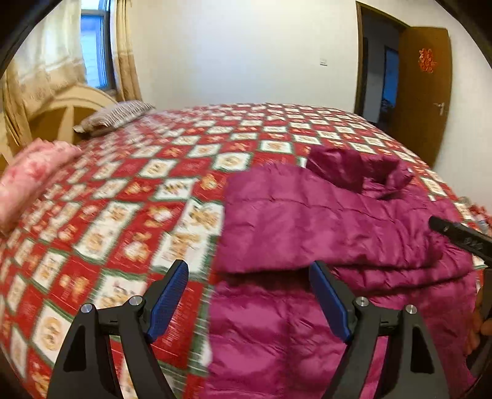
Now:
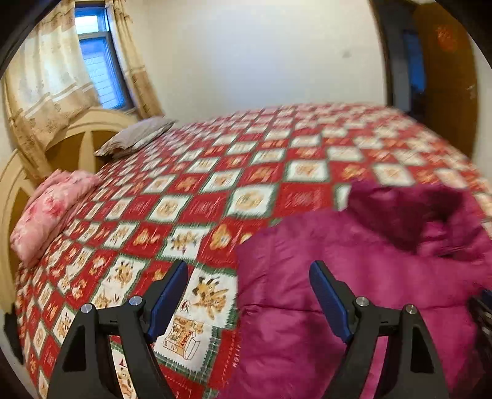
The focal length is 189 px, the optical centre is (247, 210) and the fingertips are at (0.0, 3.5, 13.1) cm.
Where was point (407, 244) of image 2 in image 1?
[351, 186]
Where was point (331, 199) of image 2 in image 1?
[295, 162]
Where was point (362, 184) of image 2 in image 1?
[318, 148]
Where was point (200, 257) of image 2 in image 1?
[193, 195]
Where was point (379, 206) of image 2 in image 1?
[330, 161]
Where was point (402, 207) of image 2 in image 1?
[347, 163]
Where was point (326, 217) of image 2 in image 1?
[292, 165]
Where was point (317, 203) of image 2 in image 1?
[284, 163]
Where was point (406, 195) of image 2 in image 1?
[350, 155]
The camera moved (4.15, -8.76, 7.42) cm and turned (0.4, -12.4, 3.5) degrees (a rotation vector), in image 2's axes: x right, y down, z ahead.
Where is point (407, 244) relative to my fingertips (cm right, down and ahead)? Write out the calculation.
Same point in image 1: (351, 186)
Lens distortion: too large to triangulate
Estimated depth ≈ 15.7 cm
Right of the camera ≈ 18.3 cm
Down from the camera ≈ 3.8 cm
From the fingertips = (right, down, depth) - fingertips = (18.3, 3.8, 15.7) - (0.0, 3.5, 13.1) = (18.3, 0.3, 2.6) cm
Between the fingers? no
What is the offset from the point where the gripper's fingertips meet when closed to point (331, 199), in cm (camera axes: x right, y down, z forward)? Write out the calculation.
Same point in image 1: (295, 162)
Lens distortion: small
With the camera's turn undone = (295, 162) rotated by (-0.4, 12.4, -3.5) degrees = (338, 155)
Parallax in y = 155 - 199 = -44 px
Pixels from centre = 155 - 210 = -55 px
Depth = (focal length × move down - pixels from centre × move ahead) / parallax = (189 × (-8.76) - (-55) × 7.42) / (-44) = (-1655.64 - (-408.1)) / (-44) = -1247.54 / (-44) = 28.4 cm
Right of the camera ≈ 13.5 cm
Down from the camera ≈ -1.9 cm
From the fingertips = (right, down, depth) - fingertips = (13.5, -1.9, 28.4) - (0.0, 3.5, 13.1) = (13.5, -5.4, 15.3) cm
Between the fingers? no
